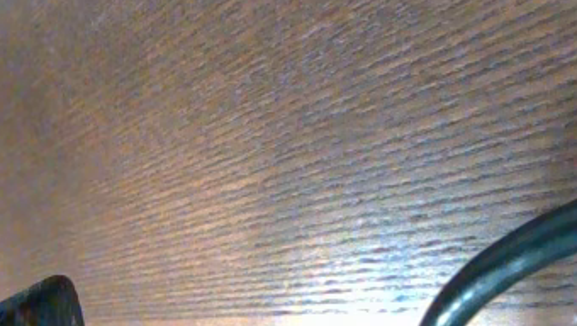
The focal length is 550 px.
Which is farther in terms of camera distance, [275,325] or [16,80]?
[16,80]

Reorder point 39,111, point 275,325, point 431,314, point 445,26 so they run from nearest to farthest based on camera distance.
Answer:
point 445,26 < point 431,314 < point 275,325 < point 39,111

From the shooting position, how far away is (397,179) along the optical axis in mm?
103

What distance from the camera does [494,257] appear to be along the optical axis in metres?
0.10

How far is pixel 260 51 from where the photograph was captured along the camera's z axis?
112 millimetres

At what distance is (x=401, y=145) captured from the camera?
10.0 centimetres

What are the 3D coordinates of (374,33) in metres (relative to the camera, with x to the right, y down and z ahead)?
(0.015, -0.023, 0.094)

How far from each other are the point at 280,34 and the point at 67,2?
2.80 inches

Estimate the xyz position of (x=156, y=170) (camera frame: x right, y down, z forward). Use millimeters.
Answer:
(-34, 2, 151)

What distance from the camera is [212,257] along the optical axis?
15.0 cm

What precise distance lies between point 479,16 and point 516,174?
27 mm

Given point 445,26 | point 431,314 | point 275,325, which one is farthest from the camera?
point 275,325

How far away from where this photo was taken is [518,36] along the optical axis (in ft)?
0.26

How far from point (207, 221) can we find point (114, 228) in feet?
0.15

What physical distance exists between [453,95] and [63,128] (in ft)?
0.41

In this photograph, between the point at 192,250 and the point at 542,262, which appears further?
the point at 192,250

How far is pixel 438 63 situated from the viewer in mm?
89

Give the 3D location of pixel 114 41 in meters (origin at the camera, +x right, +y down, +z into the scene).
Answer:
(-0.043, -0.031, 0.141)

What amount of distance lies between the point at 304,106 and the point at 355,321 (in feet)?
0.17

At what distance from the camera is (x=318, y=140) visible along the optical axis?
11.2cm

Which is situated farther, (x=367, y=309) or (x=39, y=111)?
(x=39, y=111)

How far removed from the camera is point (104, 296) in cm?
19.9

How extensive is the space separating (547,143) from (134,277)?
13.7 cm
